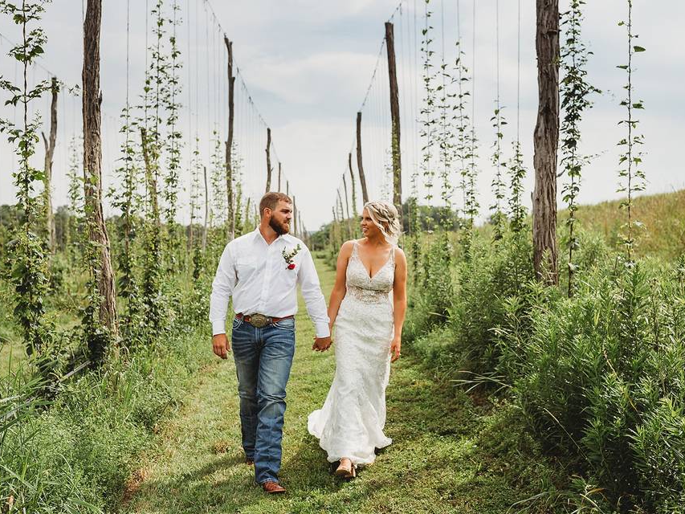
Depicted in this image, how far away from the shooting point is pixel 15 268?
199 inches

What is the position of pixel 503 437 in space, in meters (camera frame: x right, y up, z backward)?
(1.25, -1.40, -4.54)

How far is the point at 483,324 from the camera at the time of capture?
18.9 ft

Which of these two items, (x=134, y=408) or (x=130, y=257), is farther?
(x=130, y=257)

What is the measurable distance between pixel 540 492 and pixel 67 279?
12.4 meters

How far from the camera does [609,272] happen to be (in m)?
5.01

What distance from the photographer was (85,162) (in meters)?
5.92

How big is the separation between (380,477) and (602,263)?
3845mm

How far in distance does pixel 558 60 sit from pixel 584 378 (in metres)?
3.14

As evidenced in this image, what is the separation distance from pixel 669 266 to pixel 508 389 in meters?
1.70

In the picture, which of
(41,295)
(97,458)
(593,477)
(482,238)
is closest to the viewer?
(593,477)

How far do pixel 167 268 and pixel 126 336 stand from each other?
434 centimetres

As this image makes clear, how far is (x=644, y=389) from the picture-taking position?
2908mm

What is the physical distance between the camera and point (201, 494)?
164 inches

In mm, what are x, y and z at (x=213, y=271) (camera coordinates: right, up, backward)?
(-2885, -315, -13156)

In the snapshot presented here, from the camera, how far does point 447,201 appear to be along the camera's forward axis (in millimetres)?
11248

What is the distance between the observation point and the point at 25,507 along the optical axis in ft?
10.2

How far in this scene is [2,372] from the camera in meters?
7.64

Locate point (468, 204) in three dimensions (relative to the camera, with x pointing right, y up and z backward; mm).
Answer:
(2250, 938, -10456)

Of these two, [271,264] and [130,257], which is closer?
[271,264]

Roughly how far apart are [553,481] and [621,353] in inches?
36.9

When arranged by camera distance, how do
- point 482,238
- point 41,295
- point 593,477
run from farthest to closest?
1. point 482,238
2. point 41,295
3. point 593,477

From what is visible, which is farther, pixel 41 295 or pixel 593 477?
pixel 41 295
